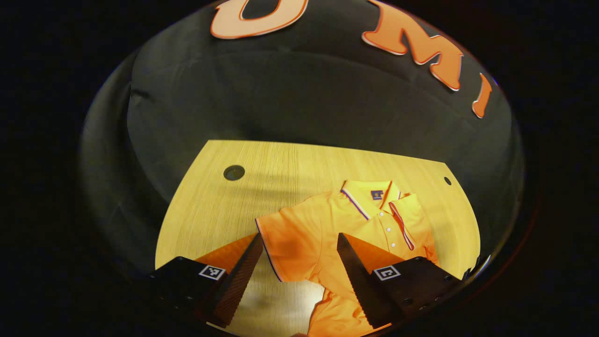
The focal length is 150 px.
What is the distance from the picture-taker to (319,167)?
1.364 feet

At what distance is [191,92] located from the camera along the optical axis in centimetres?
25.4

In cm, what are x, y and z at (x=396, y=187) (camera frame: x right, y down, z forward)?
(28.1, 5.1, 36.8)

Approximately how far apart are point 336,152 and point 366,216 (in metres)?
0.26

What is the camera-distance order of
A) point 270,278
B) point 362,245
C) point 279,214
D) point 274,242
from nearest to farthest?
1. point 362,245
2. point 270,278
3. point 274,242
4. point 279,214

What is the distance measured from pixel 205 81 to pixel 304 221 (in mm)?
428

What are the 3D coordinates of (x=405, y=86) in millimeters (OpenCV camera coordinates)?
(287, -263, 265)

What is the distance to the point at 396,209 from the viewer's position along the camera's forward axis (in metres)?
0.30

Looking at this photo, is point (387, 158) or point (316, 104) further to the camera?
point (387, 158)

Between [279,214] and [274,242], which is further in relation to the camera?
[279,214]

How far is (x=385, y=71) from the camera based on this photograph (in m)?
0.24

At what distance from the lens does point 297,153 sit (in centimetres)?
45.2

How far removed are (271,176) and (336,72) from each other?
0.33 m

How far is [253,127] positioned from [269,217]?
27.4 cm

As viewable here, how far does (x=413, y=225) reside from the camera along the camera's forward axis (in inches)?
10.86

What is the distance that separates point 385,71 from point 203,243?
0.59 metres

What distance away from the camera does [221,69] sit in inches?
8.73

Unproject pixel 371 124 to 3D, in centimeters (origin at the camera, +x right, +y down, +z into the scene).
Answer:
(21.8, -16.3, 39.4)

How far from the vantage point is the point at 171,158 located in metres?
0.41

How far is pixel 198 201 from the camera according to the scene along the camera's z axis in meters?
0.29

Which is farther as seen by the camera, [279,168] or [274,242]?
[279,168]

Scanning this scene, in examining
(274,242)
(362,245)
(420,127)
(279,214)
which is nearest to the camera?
(362,245)

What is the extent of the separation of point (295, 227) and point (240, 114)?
0.33 m
